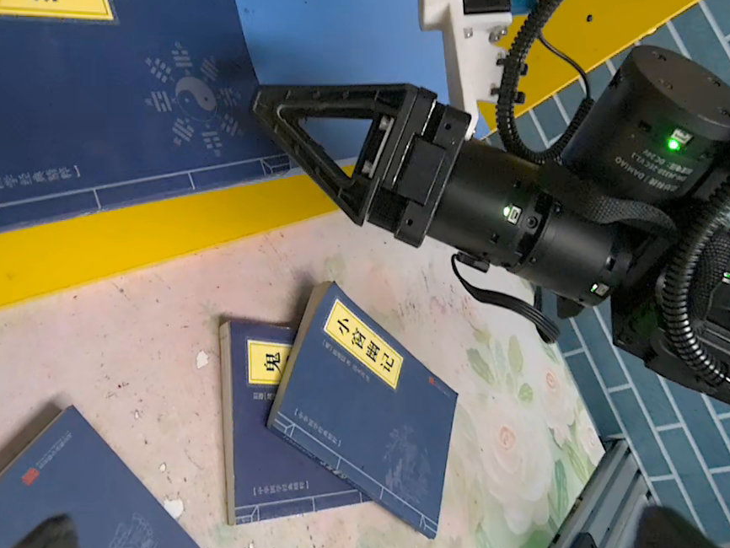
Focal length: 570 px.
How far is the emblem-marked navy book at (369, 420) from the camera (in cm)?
52.1
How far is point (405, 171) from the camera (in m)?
0.25
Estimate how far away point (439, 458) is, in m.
0.52
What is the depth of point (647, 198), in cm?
23.9
